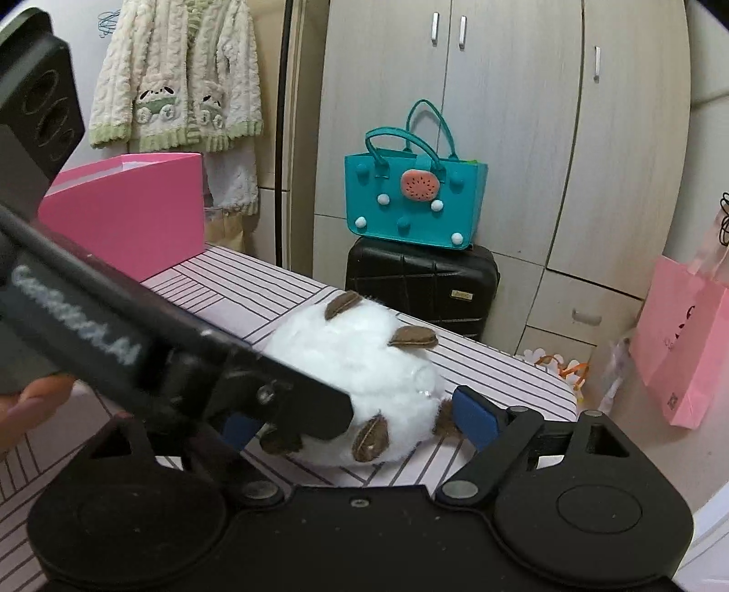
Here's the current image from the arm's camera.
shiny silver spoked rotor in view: no
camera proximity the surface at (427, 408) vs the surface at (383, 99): surface at (427, 408)
